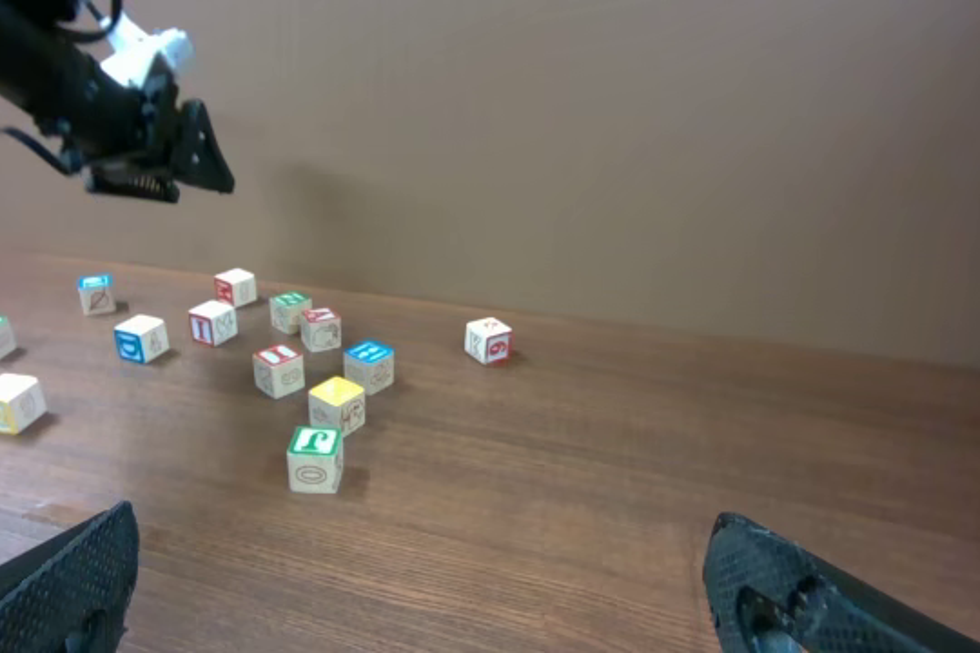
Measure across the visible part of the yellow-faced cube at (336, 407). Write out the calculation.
True size ≈ 3.8 cm
Endpoints: (309, 407), (363, 407)
Size in the image = 363 − 309 = 54 px
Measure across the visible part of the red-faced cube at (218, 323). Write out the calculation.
True size ≈ 4.0 cm
Endpoints: (191, 323), (236, 323)
Size in the image = 236 − 191 = 45 px
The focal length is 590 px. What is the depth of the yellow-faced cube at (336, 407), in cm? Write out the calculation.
Distance = focal length × true size ÷ size in the image = 590 × 3.8 ÷ 54 = 41.5 cm
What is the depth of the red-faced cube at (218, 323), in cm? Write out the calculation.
Distance = focal length × true size ÷ size in the image = 590 × 4.0 ÷ 45 = 52.4 cm
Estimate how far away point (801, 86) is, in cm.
48.6
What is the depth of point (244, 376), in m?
0.491
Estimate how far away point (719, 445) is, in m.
0.427
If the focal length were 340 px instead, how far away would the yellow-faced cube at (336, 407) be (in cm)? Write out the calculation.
Distance = focal length × true size ÷ size in the image = 340 × 3.8 ÷ 54 = 23.9 cm
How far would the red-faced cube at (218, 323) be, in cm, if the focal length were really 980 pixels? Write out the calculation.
Distance = focal length × true size ÷ size in the image = 980 × 4.0 ÷ 45 = 87.1 cm
